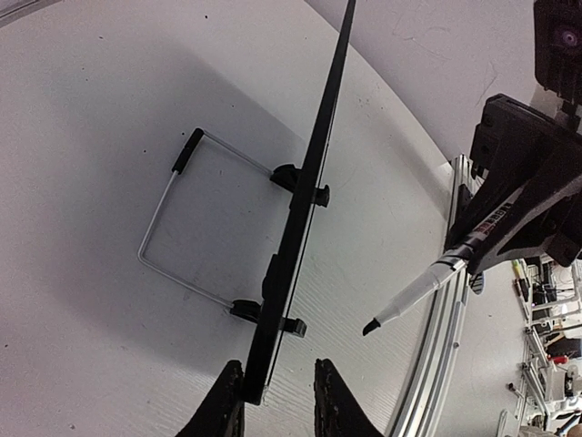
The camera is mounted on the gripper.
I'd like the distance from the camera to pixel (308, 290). Roughly 33 cm.
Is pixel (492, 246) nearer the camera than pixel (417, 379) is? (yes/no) yes
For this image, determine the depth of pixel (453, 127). It's 64 cm away.
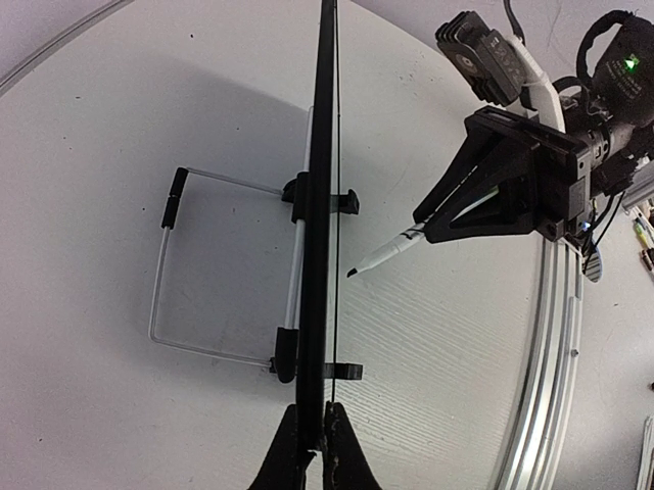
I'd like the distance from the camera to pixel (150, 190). Roughly 29 cm.
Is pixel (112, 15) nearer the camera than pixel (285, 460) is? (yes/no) no
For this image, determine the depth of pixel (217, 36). It's 39 cm away.
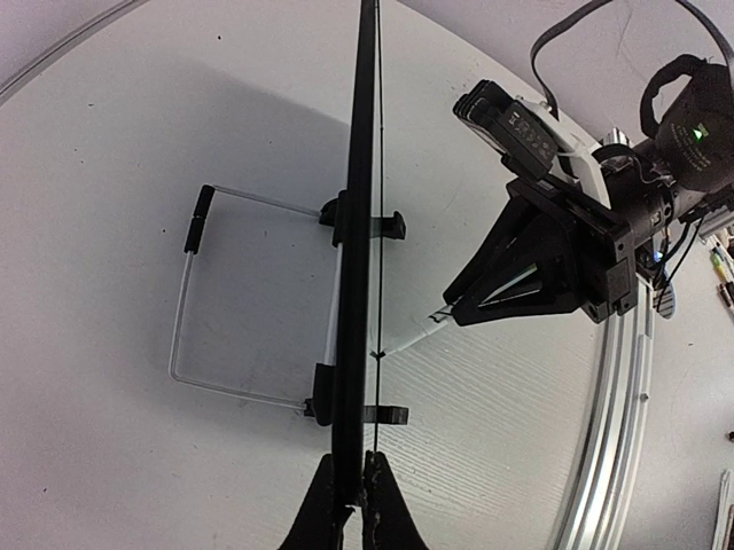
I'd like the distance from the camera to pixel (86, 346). Roughly 23 cm.
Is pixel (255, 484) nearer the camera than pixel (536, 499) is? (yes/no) yes
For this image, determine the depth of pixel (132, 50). It's 34 cm away.
